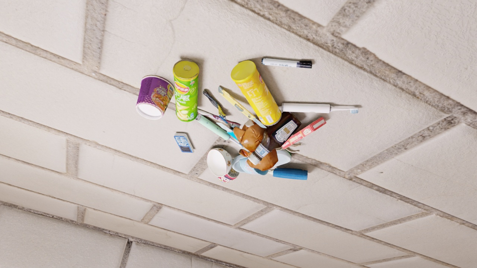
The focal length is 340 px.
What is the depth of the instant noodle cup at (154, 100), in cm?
104.1
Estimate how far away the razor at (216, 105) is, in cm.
108.1
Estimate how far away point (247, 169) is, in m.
1.387
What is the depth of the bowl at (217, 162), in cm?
132.6
